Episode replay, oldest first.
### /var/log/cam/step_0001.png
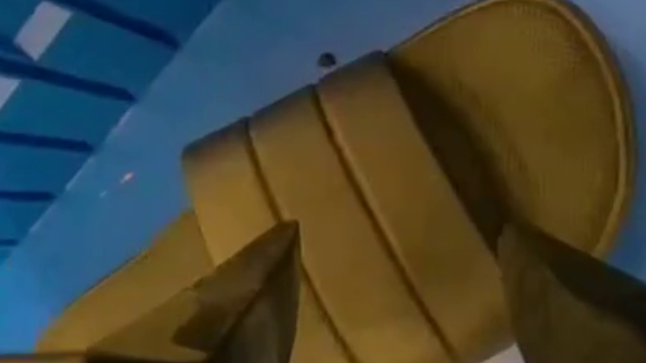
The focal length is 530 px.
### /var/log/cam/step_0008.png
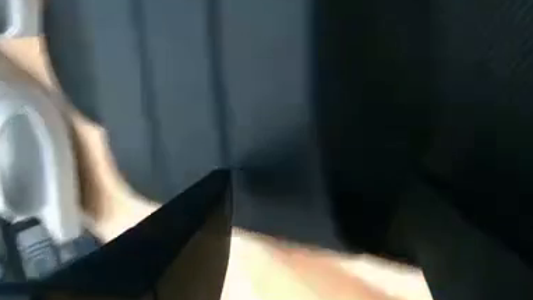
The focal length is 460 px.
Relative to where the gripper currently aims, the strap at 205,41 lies 0.027 metres left and 0.034 metres up.
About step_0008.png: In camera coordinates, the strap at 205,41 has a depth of 0.102 metres.
